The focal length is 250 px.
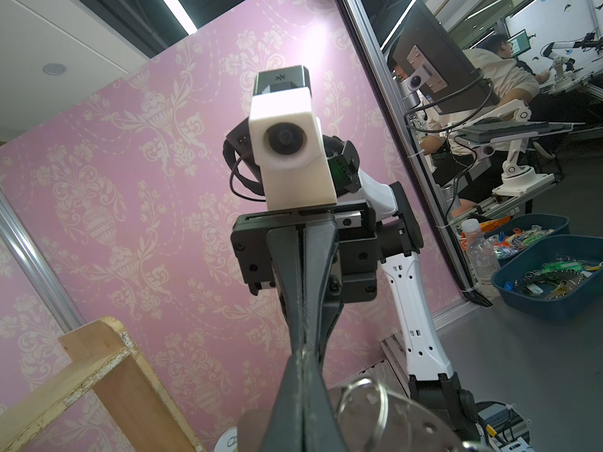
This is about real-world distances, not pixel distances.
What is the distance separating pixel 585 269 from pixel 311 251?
0.80m

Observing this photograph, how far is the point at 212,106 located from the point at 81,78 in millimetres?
2296

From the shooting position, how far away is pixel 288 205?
0.18m

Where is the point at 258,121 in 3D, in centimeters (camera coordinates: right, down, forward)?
(-2.0, -4.5, 11.6)

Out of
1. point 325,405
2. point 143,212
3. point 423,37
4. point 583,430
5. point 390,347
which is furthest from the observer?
point 390,347

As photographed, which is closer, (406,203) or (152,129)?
(406,203)

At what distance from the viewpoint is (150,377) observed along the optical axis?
0.41 meters

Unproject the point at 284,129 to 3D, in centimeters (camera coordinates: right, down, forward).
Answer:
(-0.8, -4.4, 12.3)

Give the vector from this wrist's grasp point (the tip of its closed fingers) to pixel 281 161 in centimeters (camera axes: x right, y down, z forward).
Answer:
(-1.0, -8.1, 4.0)

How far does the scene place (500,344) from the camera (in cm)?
56.4

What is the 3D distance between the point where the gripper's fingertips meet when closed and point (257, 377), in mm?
774

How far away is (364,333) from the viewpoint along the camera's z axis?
75.3 centimetres

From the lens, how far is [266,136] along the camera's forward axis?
0.12 metres

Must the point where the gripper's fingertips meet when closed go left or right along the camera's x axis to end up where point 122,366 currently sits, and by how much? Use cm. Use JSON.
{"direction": "left", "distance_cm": 29.3}

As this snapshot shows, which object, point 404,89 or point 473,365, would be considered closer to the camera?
point 473,365

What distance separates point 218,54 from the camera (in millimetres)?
626

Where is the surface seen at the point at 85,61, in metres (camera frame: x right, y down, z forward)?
(-1.690, -1.206, 1.973)

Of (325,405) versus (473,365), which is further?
(473,365)

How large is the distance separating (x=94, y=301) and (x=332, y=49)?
0.90 meters

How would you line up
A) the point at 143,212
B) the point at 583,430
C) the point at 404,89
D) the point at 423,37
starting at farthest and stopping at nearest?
the point at 143,212 → the point at 404,89 → the point at 423,37 → the point at 583,430

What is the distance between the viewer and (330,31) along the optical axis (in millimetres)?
625

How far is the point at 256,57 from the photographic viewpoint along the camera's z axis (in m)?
0.63

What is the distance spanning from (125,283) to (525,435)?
0.91m

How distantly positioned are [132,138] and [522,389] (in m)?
0.99

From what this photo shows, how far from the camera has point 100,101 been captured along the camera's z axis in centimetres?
63.4

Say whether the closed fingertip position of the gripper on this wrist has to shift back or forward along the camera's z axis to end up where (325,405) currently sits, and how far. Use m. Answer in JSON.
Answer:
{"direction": "back", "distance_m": 0.026}

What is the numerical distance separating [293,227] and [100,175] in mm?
727
